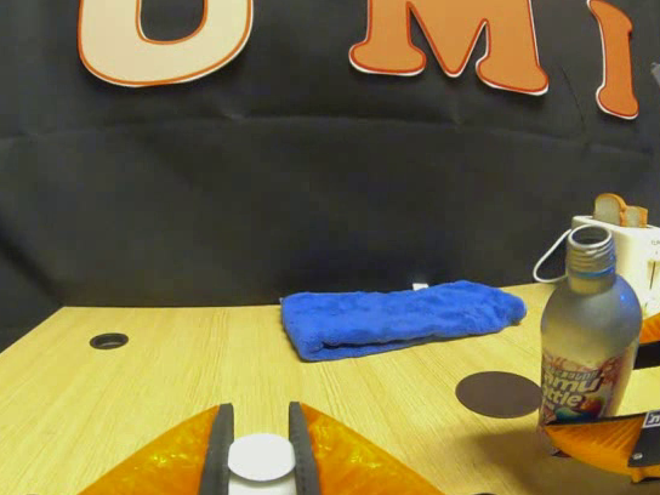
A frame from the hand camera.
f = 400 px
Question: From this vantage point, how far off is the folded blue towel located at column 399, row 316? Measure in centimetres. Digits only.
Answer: 49.1

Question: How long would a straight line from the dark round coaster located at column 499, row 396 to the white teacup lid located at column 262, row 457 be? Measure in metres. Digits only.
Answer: 0.327

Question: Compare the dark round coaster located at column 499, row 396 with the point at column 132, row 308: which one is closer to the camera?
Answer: dark round coaster located at column 499, row 396

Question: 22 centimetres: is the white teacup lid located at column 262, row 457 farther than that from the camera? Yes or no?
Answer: no

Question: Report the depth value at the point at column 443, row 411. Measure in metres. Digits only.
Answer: 0.330

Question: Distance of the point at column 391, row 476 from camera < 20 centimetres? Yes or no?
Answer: yes

